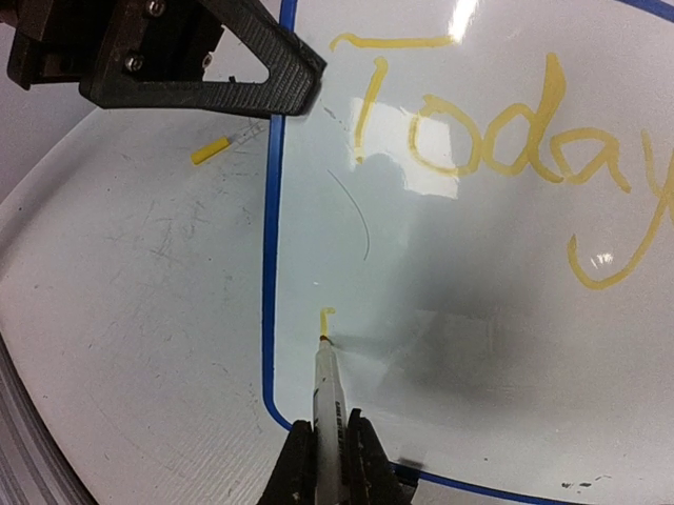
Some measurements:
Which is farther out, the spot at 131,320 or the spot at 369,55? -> The spot at 131,320, it's more distant.
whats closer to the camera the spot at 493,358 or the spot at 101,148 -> The nearer one is the spot at 493,358.
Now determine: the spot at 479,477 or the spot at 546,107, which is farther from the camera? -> The spot at 479,477, I'd say.
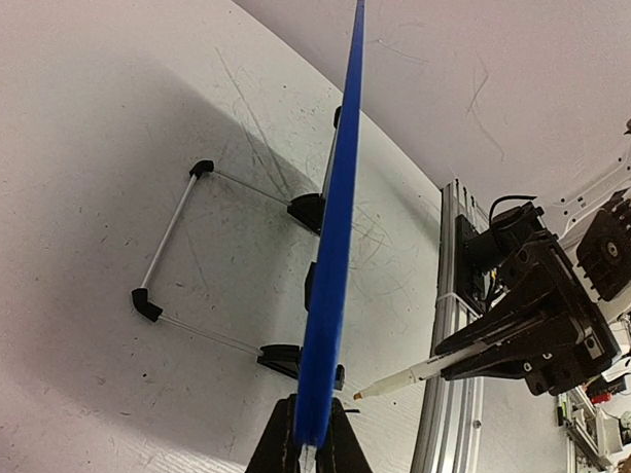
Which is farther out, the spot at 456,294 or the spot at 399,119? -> The spot at 399,119, it's more distant.
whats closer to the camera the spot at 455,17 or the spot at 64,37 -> The nearer one is the spot at 64,37.
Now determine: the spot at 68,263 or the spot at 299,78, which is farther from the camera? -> The spot at 299,78, I'd say.
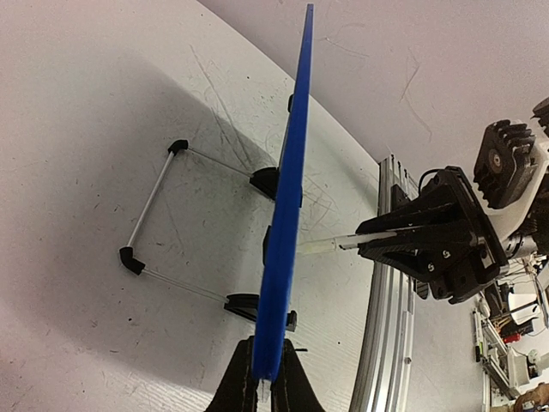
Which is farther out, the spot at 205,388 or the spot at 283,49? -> The spot at 283,49, it's more distant.
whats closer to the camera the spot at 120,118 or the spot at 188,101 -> The nearer one is the spot at 120,118.
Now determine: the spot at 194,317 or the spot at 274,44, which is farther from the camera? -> The spot at 274,44, I'd say.
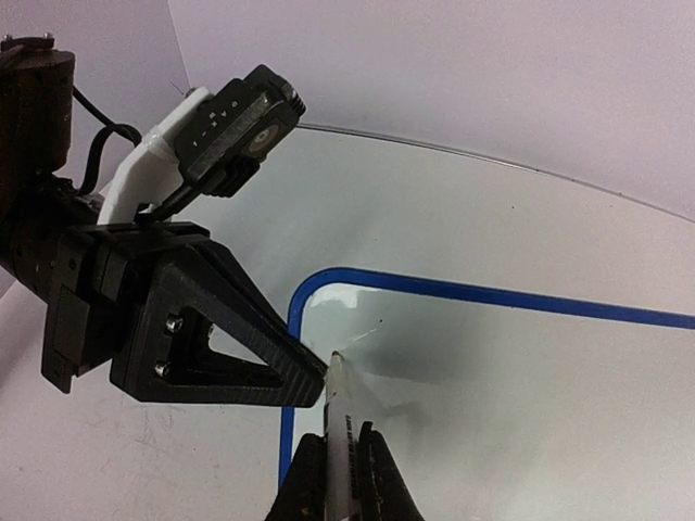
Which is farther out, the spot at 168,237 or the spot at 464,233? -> The spot at 464,233, it's more distant.
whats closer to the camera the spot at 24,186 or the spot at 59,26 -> The nearer one is the spot at 24,186.
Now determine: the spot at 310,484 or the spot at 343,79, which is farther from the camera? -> The spot at 343,79, I'd say.
